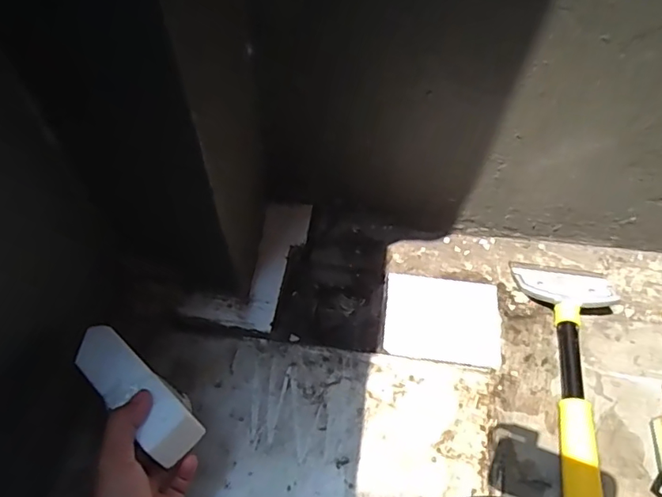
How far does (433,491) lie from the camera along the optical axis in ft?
1.479

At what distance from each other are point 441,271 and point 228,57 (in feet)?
1.084

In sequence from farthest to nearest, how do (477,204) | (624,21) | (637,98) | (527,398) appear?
(477,204), (527,398), (637,98), (624,21)

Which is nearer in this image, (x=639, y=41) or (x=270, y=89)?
(x=639, y=41)

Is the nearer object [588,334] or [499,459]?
[499,459]

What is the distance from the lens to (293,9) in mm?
447

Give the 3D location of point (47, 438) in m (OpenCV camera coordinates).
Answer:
(-0.234, 0.156, 0.425)

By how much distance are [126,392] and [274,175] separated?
0.906 feet

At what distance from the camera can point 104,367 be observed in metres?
0.385

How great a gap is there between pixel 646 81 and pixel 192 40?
364 millimetres

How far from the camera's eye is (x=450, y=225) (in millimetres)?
608

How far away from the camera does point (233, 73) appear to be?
16.76 inches

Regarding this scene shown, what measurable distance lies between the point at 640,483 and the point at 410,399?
0.692 ft

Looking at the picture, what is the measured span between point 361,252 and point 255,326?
0.514 ft

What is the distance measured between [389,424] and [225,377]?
0.529 feet

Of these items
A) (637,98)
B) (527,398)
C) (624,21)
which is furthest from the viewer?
(527,398)

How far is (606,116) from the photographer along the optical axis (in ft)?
1.506

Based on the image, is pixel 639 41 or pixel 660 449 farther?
pixel 660 449

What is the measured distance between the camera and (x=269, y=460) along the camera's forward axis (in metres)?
0.457

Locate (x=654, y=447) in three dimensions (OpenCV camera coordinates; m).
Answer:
(0.293, 0.180, 0.469)

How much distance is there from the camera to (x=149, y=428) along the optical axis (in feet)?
1.151

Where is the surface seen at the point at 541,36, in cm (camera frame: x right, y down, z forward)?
(16.6, -16.7, 40.7)

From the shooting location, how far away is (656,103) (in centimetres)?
44.3
